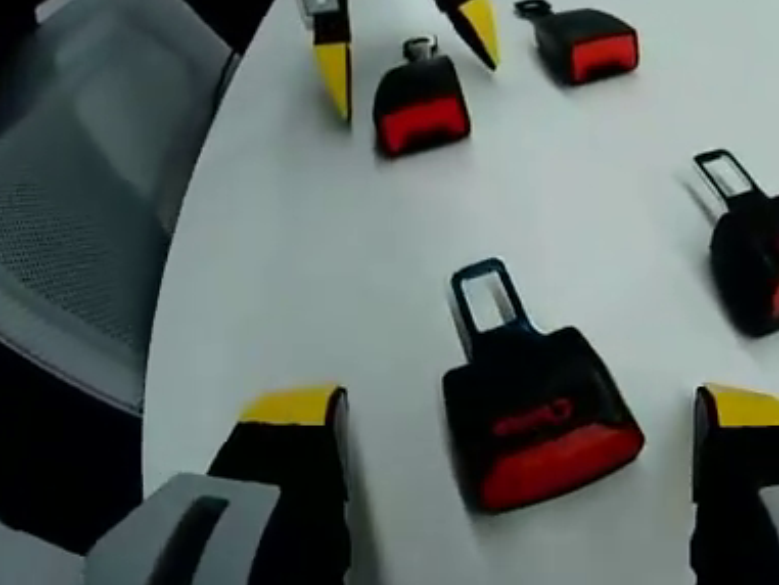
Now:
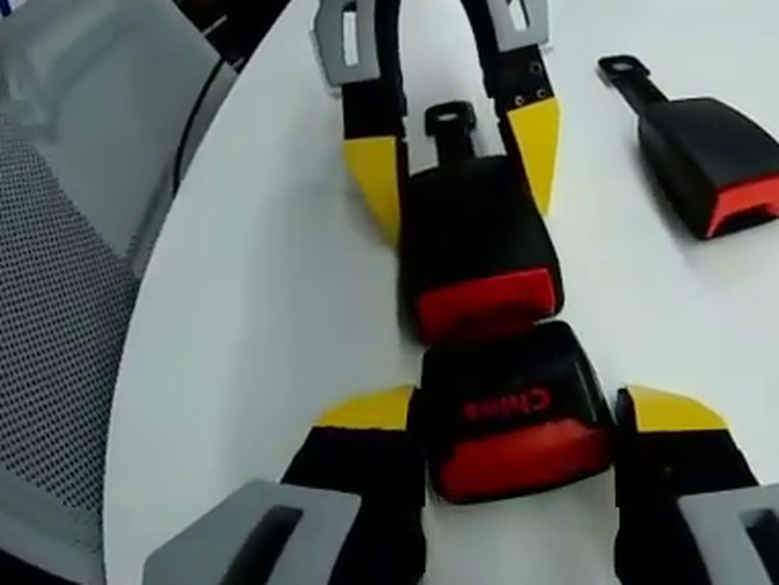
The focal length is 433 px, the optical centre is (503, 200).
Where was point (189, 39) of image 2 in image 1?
[204, 36]
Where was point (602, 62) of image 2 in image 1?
[517, 5]
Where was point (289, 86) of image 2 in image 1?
[288, 59]
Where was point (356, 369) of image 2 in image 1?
[356, 180]
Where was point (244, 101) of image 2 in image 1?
[252, 74]
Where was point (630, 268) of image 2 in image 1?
[527, 106]
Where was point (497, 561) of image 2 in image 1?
[445, 256]
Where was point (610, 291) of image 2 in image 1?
[514, 117]
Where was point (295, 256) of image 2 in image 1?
[311, 141]
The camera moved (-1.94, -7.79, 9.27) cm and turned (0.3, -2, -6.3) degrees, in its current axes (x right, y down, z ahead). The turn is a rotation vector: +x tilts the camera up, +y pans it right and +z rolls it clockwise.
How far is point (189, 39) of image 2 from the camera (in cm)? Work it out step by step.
In image 1: (204, 36)
Lens distortion: too large to triangulate
Depth by eye ≈ 29.9 cm
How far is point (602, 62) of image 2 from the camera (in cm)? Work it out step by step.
In image 1: (517, 5)
Lens distortion: too large to triangulate
Depth by eye ≈ 26.8 cm
